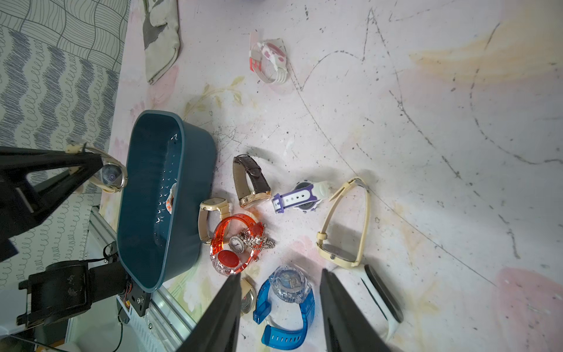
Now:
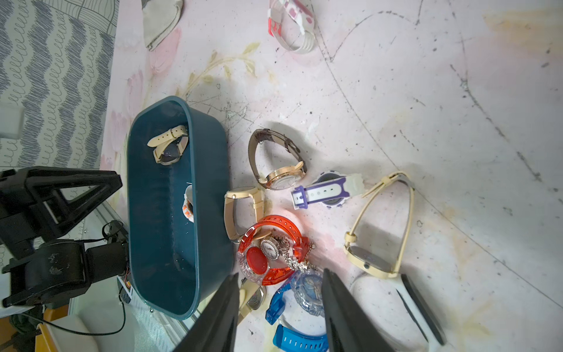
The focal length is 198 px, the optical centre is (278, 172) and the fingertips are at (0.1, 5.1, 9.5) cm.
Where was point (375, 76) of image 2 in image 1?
[335, 101]
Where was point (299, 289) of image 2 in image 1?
[276, 281]
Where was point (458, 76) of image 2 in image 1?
[395, 99]
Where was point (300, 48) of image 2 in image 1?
[276, 81]
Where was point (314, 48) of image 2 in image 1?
[287, 80]
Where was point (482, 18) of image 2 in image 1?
[408, 55]
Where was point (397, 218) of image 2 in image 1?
[359, 217]
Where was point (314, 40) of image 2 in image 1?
[287, 74]
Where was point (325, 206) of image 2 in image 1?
[302, 211]
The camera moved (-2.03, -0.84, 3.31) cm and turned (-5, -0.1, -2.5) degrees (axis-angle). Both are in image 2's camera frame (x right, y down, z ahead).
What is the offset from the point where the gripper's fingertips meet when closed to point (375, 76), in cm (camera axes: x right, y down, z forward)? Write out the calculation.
Match in image 1: (335, 101)
Lens distortion: small
Corrected for the turn = (335, 101) rotated by (5, 0.1, 2.5) degrees = (341, 83)
Shift in x = 341 - 375 = -34 px
Pixels from centre = 341 - 278 = 63 px
Depth = (focal length * move right - pixels from centre * move ahead) / shift = (198 * (-2.03) - 63 * 3.31) / (-34) = (-401.94 - 208.53) / (-34) = -610.47 / (-34) = 18.0 cm
Right of the camera: about 8.8 cm
Down from the camera: about -8.1 cm
From the fingertips = (right, down, depth) - fingertips = (8.8, -8.1, 18.0) - (0.1, 5.1, 9.5) = (8.7, -13.2, 8.5) cm
Between the fingers? no
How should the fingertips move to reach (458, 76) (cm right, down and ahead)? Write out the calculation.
Match in image 1: (395, 99)
Lens distortion: small
Corrected for the turn = (395, 99) rotated by (5, 0.1, 2.5) degrees = (403, 84)
Shift in x = 403 - 458 = -55 px
Pixels from centre = 403 - 278 = 125 px
Depth = (focal length * move right - pixels from centre * move ahead) / shift = (198 * (-2.03) - 125 * 3.31) / (-55) = (-401.94 - 413.75) / (-55) = -815.69 / (-55) = 14.8 cm
Right of the camera: about 13.5 cm
Down from the camera: about -6.7 cm
From the fingertips = (right, down, depth) - fingertips = (13.5, -6.7, 14.8) - (0.1, 5.1, 9.5) = (13.4, -11.8, 5.3) cm
Between the fingers? no
